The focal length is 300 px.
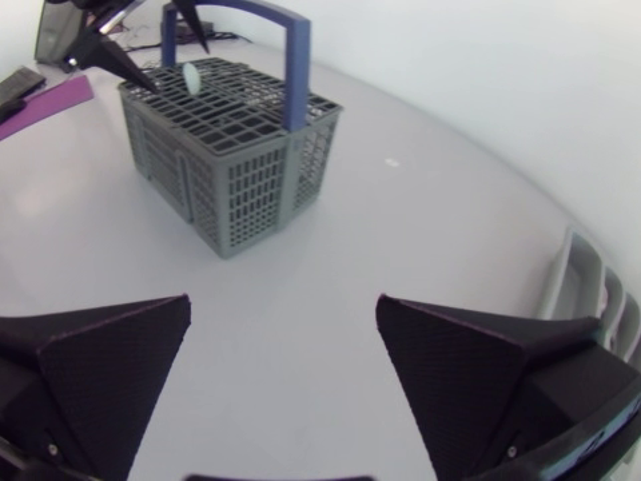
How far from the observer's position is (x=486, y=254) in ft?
1.146

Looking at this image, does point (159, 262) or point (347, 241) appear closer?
point (159, 262)

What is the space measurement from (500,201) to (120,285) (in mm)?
536

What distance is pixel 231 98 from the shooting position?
0.822 feet

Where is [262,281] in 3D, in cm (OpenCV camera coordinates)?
(-5.3, 3.8, 27.3)

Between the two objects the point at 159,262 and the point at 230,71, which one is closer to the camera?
the point at 159,262

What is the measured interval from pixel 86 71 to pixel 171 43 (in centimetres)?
65.4

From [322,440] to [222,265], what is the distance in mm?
179

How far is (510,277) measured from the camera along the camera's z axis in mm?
332

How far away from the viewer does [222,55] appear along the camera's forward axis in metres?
0.708

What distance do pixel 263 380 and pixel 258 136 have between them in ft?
0.607

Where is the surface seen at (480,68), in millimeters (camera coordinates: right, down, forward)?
(340, -342, 489)

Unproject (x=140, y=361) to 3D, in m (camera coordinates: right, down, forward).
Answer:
(-0.044, 0.032, 0.063)

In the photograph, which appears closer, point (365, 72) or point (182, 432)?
point (182, 432)

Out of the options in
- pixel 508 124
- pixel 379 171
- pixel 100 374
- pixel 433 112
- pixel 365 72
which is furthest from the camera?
pixel 365 72

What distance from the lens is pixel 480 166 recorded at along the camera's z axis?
1.652 ft

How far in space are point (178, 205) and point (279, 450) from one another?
9.81 inches

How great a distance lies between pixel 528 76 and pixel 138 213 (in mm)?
696

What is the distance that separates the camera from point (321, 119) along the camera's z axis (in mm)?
250

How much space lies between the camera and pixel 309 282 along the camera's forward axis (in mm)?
280

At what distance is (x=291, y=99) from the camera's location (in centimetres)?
20.3

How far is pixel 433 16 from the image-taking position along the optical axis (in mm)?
483

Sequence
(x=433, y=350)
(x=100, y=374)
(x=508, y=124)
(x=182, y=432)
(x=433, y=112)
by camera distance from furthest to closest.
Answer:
(x=433, y=112)
(x=508, y=124)
(x=182, y=432)
(x=433, y=350)
(x=100, y=374)
